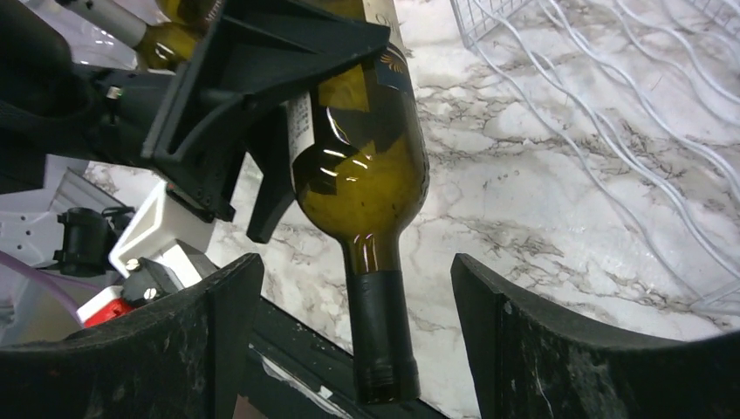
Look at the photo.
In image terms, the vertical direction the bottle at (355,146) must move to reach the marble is down.
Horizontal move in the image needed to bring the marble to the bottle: left.
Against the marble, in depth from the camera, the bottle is closer.
